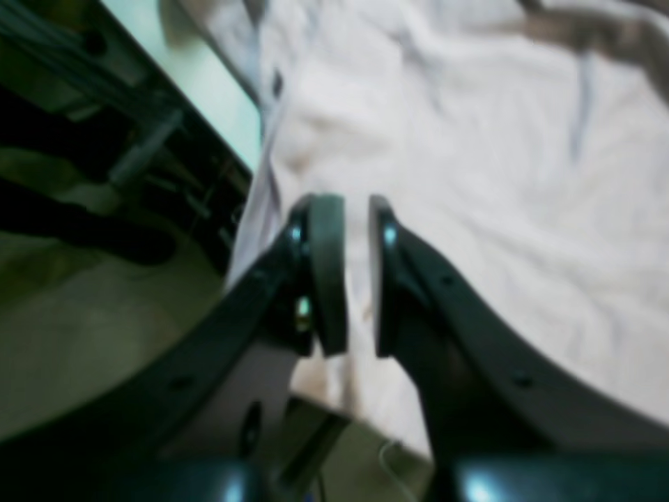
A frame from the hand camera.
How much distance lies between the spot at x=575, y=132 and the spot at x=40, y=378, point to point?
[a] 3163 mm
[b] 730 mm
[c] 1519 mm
c
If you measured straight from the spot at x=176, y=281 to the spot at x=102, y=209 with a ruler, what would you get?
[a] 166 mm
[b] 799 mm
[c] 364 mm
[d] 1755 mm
c
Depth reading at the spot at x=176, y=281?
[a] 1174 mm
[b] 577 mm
a
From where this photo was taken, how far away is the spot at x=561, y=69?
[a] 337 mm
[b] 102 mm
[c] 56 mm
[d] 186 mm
d
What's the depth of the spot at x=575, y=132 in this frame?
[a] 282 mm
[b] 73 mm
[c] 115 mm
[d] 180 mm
d
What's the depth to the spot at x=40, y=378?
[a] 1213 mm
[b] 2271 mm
a
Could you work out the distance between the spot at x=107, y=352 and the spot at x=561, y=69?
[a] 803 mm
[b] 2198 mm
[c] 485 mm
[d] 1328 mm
d
